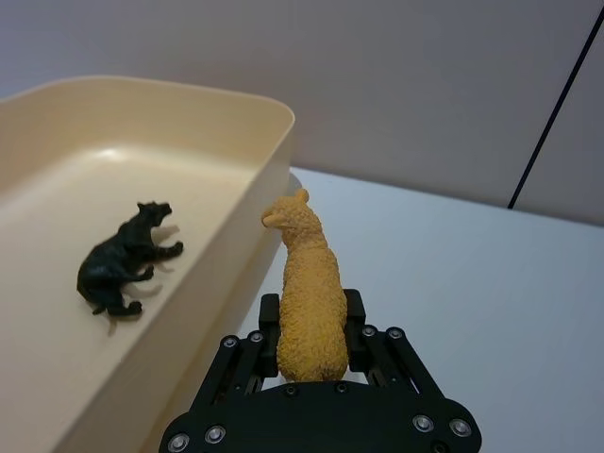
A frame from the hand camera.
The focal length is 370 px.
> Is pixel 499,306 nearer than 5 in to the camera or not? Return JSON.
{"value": false}
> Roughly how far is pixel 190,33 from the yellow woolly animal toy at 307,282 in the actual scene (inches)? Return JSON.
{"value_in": 12.4}
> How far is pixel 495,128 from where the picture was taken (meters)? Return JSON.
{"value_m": 0.341}
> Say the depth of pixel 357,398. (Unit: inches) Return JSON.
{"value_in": 4.3}
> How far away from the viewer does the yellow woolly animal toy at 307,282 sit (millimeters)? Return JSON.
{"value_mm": 157}
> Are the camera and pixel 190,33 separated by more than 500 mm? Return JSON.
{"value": false}
